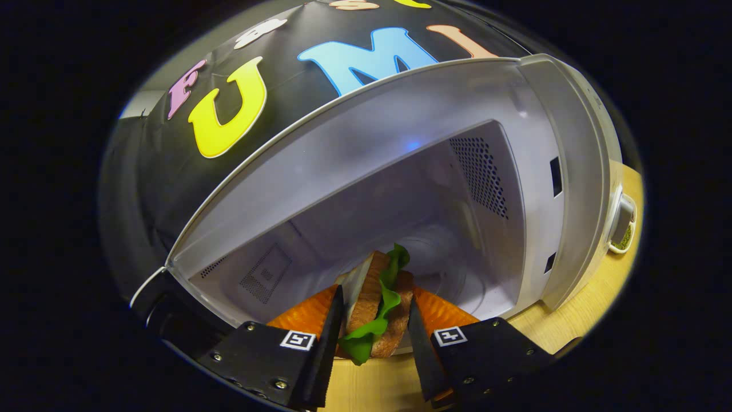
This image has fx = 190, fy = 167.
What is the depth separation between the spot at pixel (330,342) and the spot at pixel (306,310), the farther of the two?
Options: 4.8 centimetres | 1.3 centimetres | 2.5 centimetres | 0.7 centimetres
2.5 centimetres
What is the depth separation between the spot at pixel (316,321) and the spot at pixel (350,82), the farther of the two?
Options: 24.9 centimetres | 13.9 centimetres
24.9 centimetres
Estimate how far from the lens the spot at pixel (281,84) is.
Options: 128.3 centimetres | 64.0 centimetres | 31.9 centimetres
31.9 centimetres
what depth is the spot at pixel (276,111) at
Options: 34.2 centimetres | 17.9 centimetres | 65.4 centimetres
34.2 centimetres
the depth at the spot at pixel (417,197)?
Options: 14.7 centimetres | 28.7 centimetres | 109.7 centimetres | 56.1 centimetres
28.7 centimetres
